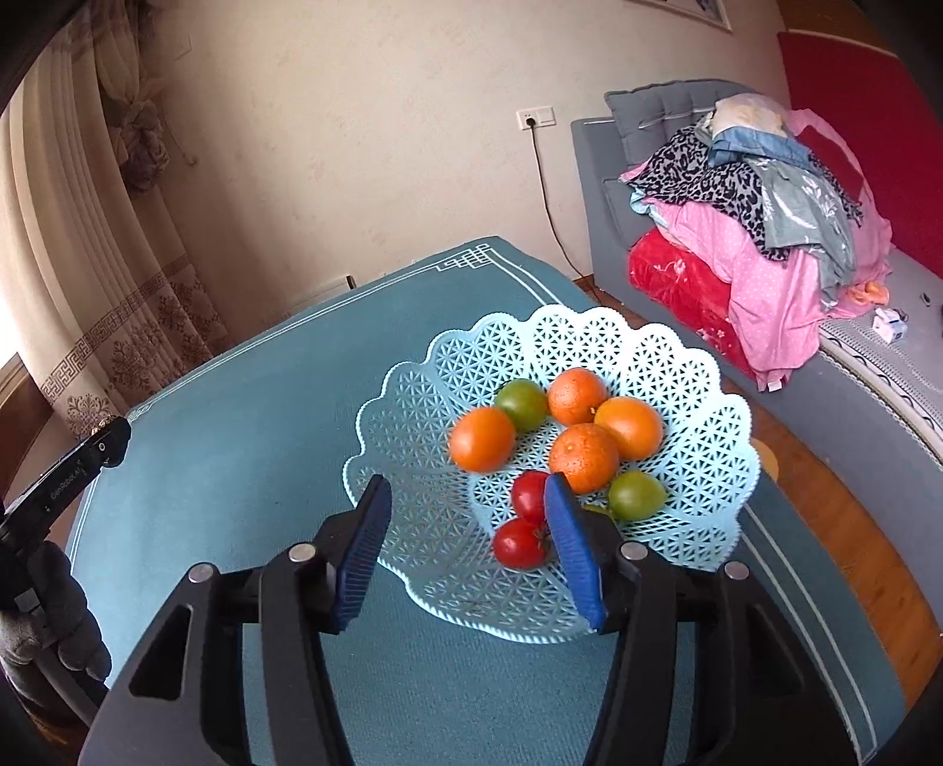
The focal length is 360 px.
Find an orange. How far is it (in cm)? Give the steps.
Position in the image: (482, 439)
Edges: (448, 440), (517, 440)
Size in pixels = 517 - 448 = 69 px
Real size ≈ 4.0 cm
Distance from the camera = focal length × real size / size in pixels = 360 × 4.0 / 69 = 20.9 cm
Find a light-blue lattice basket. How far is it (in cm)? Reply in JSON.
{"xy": [484, 359], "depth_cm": 25.8}
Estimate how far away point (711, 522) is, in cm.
12.7
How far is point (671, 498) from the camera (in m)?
0.166
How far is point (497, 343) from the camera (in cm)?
25.9
